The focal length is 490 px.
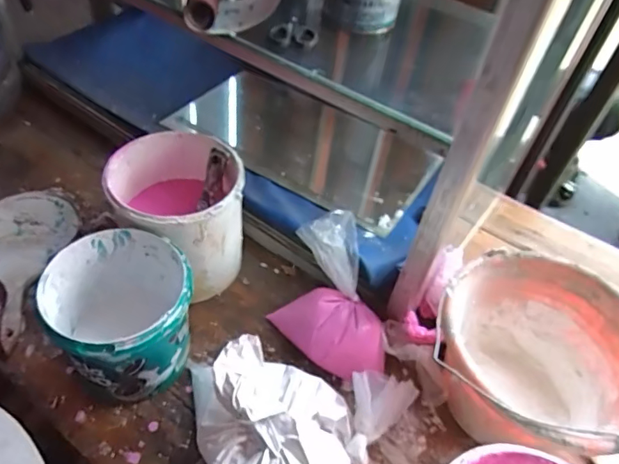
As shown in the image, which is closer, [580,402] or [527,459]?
[527,459]

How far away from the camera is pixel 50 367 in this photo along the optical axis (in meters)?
0.635

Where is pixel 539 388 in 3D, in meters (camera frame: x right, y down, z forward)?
(0.324, 0.221, 0.708)

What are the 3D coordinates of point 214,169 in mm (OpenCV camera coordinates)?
(-135, -89, 683)

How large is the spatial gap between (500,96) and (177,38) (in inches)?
37.91

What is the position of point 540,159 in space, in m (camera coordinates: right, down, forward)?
(0.595, -0.188, 1.297)

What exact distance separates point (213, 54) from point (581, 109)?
84.6 cm

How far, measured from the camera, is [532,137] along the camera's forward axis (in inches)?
49.07

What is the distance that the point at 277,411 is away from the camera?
0.555 meters

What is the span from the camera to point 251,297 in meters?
0.752

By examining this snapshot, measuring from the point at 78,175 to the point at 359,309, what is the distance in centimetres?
57.5

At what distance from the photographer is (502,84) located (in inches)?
16.72

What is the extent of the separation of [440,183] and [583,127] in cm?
84.4

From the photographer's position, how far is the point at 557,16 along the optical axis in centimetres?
80.7

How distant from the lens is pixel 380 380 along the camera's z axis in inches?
23.35

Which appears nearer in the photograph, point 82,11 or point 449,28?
point 449,28

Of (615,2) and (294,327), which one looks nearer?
(294,327)

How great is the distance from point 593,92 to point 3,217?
3.748ft

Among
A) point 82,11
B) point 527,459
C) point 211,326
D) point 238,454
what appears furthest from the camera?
point 82,11

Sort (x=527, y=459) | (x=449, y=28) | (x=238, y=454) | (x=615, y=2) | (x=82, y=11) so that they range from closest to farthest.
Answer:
(x=527, y=459) → (x=238, y=454) → (x=449, y=28) → (x=615, y=2) → (x=82, y=11)

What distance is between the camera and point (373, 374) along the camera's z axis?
1.962ft

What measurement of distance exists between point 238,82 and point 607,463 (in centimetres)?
101.5

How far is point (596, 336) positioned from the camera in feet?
2.123
